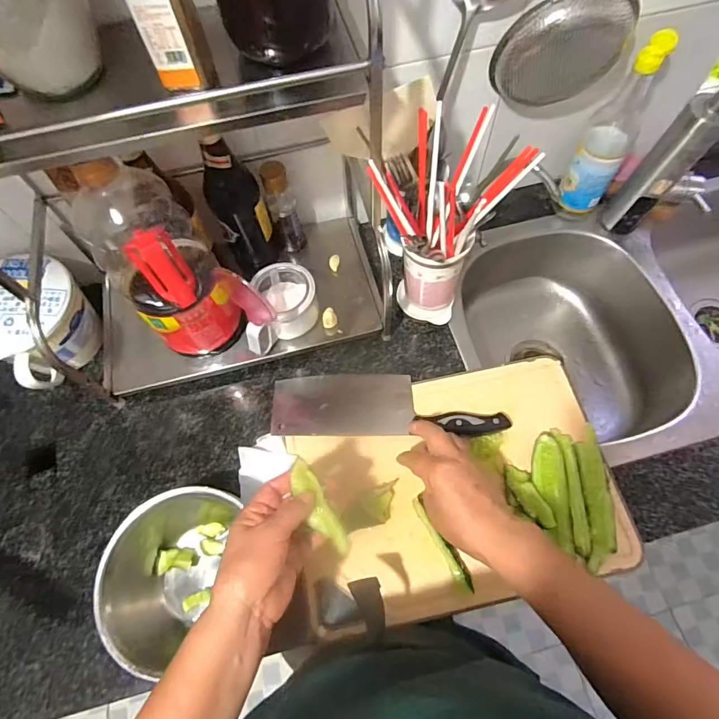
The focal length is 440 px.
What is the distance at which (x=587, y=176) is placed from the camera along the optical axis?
0.650 metres

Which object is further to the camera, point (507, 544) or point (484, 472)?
point (484, 472)

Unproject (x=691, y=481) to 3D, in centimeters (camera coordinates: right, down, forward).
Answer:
(42.0, 15.4, 55.1)

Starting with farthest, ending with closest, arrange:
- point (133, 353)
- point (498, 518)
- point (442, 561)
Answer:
point (133, 353) > point (442, 561) > point (498, 518)

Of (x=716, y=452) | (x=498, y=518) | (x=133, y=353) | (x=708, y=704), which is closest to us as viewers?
(x=708, y=704)

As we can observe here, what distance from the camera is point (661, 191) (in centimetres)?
61.9

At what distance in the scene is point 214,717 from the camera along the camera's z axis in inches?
12.01

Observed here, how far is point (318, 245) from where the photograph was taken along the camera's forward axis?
731 mm

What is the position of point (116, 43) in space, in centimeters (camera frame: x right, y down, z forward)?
(-21.0, -27.4, 37.7)

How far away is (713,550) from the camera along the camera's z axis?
1.233 meters

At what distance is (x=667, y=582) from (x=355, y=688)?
4.306 feet

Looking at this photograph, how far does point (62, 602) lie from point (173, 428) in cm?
23.3

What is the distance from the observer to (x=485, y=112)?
46.6 centimetres

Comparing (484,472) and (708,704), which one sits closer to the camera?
(708,704)

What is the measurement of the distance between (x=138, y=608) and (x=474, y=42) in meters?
0.747

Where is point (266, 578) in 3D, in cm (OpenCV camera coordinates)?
(-7.5, 17.7, 35.2)

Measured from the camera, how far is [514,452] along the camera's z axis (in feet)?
1.873

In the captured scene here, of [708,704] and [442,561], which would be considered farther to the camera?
[442,561]

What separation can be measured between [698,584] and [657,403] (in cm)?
94.2

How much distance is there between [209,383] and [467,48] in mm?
545

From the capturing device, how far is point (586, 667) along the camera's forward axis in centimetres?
34.1

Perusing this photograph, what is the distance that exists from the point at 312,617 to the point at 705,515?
492mm

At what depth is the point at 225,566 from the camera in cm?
35.3
